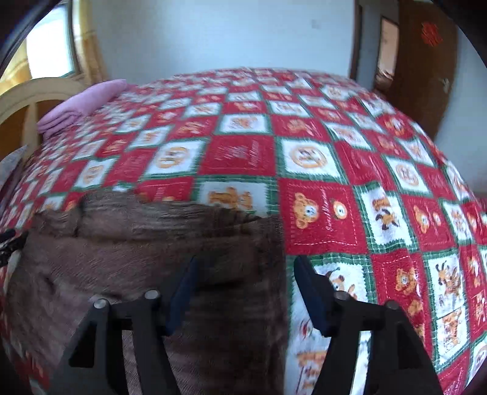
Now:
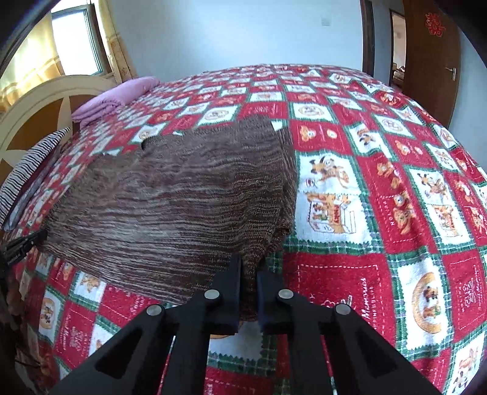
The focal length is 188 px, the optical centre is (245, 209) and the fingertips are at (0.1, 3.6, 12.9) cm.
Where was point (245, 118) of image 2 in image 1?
[211, 170]
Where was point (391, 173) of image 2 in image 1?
[411, 289]
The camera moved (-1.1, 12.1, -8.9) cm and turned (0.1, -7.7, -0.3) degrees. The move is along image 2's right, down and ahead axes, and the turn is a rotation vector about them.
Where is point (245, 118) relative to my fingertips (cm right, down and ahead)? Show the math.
Same point in image 1: (211, 170)
Lens distortion: too large to triangulate
Estimated depth ≈ 30.5 cm
Right of the camera ≈ 0.1 cm
Down from the camera ≈ -16.2 cm
From the fingertips = (right, down, depth) − fingertips = (0.1, -16.2, 30.5) − (0.1, 3.6, 12.9) = (0.0, -19.8, 17.6) cm
If I closed now, would that point be between the fingertips? no
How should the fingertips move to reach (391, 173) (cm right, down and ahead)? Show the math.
Same point in image 1: (411, 289)
Lens distortion: too large to triangulate
Estimated depth ≈ 17.7 cm
Right of the camera ≈ 18.1 cm
Down from the camera ≈ -4.4 cm
From the fingertips = (right, down, depth) − fingertips = (18.1, -4.4, 17.7) − (0.1, 3.6, 12.9) = (18.0, -8.0, 4.8) cm
If I closed now, would that point be between the fingertips? no
